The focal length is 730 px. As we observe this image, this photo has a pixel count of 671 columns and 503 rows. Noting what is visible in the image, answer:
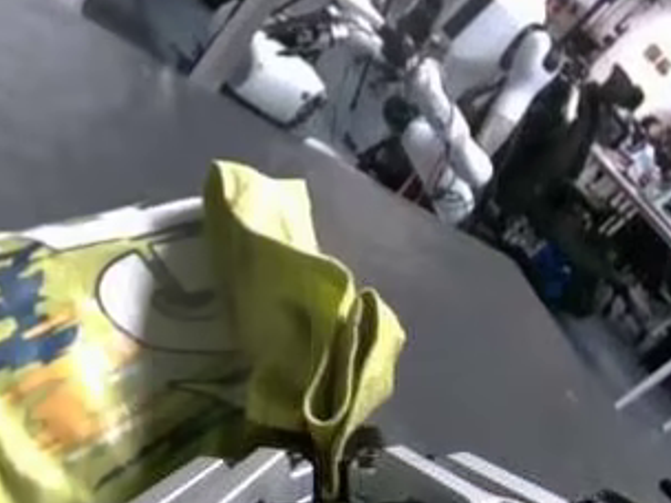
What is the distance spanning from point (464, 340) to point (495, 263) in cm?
23.3

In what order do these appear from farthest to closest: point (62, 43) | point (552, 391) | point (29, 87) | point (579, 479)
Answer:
1. point (552, 391)
2. point (579, 479)
3. point (62, 43)
4. point (29, 87)

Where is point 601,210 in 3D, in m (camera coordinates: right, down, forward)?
(1.362, -0.208, 3.813)

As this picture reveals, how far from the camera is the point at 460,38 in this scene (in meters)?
2.04

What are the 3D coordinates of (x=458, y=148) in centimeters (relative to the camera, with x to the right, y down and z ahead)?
(31.3, -26.4, 190.0)

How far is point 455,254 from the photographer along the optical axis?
74.7cm

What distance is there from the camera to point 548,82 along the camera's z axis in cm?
198.3

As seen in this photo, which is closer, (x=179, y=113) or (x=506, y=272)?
(x=179, y=113)

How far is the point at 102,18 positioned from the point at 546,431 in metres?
2.52

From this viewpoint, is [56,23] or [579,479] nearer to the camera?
[56,23]

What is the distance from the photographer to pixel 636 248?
4.09m

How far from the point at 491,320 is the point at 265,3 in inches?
40.85

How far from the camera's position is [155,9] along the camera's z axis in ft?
10.21

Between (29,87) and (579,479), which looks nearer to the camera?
(29,87)

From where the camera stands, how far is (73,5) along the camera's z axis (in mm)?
1132

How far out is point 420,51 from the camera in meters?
1.73

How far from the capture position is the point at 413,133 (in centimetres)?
214.7

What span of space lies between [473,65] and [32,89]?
5.769 ft

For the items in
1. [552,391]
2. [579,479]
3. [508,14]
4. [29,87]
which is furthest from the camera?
[508,14]

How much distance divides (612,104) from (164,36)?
210.7cm

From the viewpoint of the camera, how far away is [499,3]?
1993 millimetres

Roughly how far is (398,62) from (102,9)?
1.50 metres

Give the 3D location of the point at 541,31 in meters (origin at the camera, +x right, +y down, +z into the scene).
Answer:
(0.528, -0.564, 1.906)
